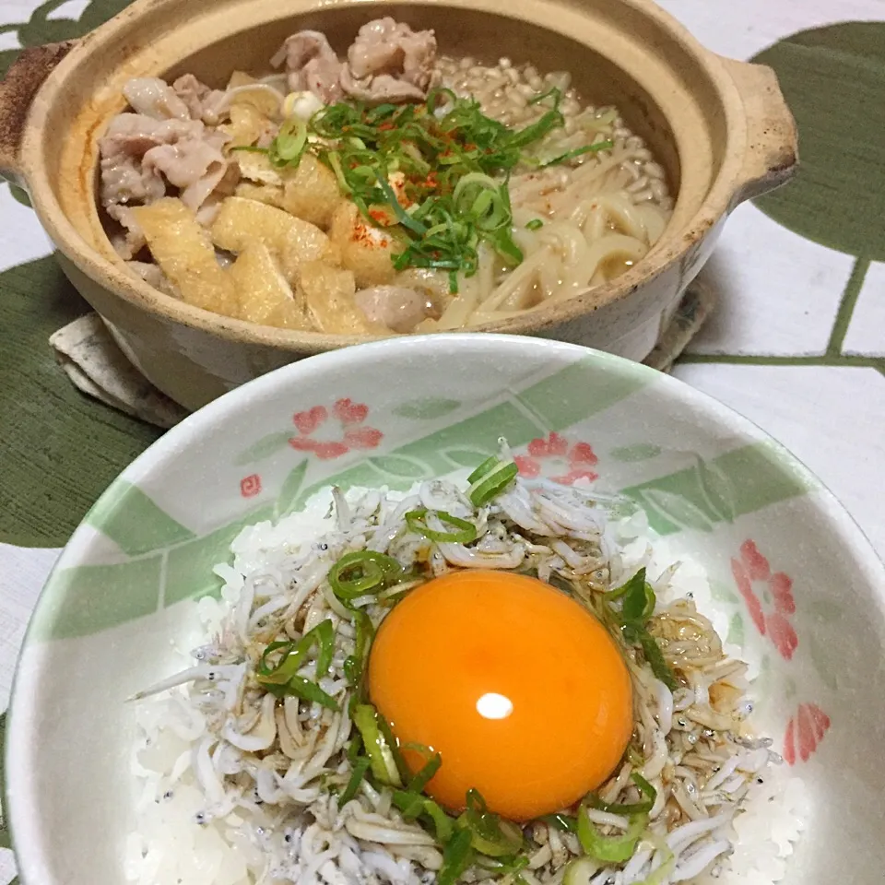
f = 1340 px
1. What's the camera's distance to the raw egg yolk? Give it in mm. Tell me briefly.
The range from the camera to the raw egg yolk is 229 millimetres.
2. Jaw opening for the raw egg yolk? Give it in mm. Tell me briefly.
To fit around the raw egg yolk, the fingers should spread 42 millimetres.
